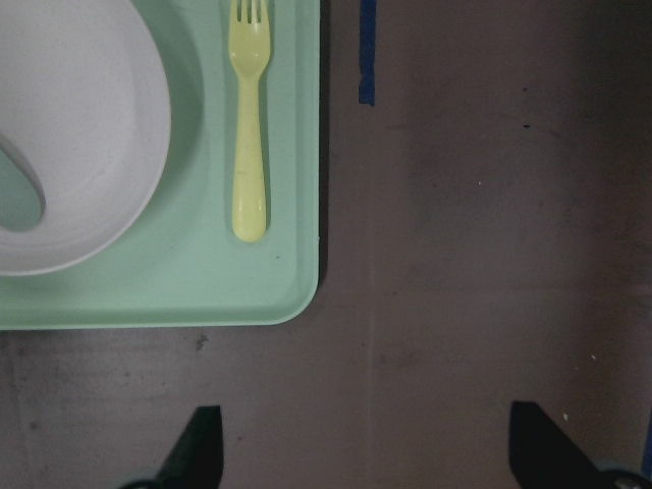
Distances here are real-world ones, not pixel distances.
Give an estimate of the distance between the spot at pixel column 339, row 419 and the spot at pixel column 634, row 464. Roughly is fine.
243 mm
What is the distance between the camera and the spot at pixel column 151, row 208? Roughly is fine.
315 mm
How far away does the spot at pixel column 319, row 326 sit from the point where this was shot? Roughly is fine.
340 mm
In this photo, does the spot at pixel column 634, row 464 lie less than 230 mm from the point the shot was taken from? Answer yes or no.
no
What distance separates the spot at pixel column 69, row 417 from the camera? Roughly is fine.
342 mm
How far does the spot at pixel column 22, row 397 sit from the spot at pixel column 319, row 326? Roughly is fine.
218 mm
